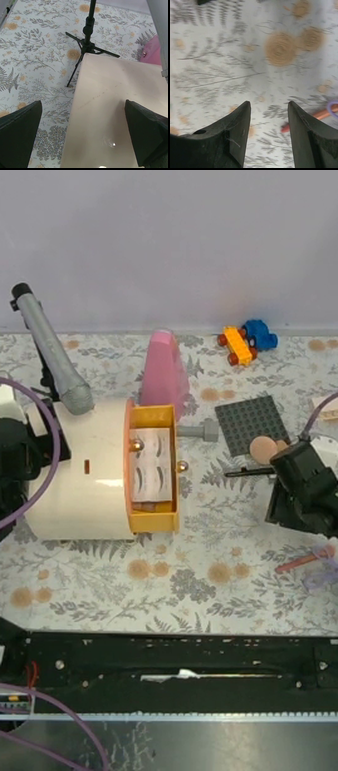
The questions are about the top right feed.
What direction, left or right, puts the gripper in line with the thin orange stick @ (324, 113)? -> right
Forward distance along the approach axis, fingertips to the thin orange stick @ (324, 113)? -> about 2.5 cm
